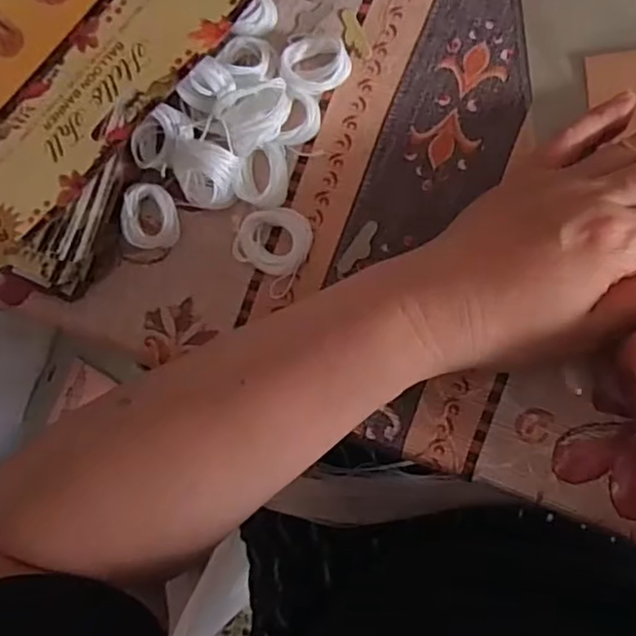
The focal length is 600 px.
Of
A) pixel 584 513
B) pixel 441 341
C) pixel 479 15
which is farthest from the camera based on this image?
pixel 479 15

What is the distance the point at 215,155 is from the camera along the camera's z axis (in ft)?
0.919

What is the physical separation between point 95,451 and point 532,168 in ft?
0.705

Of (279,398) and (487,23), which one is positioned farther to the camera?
(487,23)

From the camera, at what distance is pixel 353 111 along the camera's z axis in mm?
289

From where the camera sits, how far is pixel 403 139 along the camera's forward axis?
0.281m

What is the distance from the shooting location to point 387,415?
275 mm

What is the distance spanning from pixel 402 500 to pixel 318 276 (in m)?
0.228

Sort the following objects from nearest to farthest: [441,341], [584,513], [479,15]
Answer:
[441,341], [584,513], [479,15]

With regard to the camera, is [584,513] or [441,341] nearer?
[441,341]

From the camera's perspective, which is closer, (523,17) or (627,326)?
(627,326)

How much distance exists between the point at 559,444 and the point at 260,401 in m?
0.129

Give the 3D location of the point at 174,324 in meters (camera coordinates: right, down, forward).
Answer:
(-0.067, 0.003, 0.309)

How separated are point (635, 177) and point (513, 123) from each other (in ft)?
0.221

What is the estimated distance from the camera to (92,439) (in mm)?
269

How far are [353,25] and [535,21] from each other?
0.087 metres

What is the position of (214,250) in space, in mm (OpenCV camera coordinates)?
(-48, -33, 304)

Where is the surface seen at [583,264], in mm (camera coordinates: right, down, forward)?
(98, -20, 210)

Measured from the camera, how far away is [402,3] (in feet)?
0.934

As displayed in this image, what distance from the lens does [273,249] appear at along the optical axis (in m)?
0.298

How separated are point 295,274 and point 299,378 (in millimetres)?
72

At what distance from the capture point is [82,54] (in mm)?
282

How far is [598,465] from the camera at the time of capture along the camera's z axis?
0.808 feet
